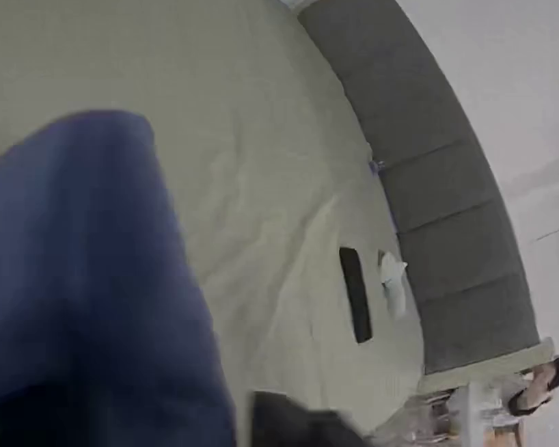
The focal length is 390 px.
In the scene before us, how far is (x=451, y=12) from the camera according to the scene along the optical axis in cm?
145.1

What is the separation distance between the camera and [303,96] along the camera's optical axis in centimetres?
71.4

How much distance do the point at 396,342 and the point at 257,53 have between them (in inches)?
22.78

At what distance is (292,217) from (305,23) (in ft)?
3.027

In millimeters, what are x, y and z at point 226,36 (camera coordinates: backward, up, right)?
(-509, 265, -61)

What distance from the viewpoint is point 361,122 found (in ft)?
3.292

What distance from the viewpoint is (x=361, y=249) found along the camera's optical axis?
27.75 inches

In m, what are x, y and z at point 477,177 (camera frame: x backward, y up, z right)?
(-0.858, 0.105, 0.472)

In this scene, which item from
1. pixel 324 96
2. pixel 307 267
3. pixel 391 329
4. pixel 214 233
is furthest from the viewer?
pixel 324 96

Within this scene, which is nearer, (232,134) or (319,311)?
(232,134)

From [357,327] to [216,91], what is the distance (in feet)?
1.304

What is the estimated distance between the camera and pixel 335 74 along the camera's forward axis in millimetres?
1064

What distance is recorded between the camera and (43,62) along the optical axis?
20.6 cm

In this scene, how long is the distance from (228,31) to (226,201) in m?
0.316

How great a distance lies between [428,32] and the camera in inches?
61.04

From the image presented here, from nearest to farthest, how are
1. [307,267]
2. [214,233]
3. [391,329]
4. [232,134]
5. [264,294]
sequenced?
[214,233], [264,294], [232,134], [307,267], [391,329]

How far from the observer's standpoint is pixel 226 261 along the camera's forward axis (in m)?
0.323

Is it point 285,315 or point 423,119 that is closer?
point 285,315

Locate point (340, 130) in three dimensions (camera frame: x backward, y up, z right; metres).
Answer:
(-0.839, 0.200, 0.139)

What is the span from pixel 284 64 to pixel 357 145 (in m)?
0.277

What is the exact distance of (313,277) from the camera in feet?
1.569

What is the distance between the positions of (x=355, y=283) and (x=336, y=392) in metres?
0.205
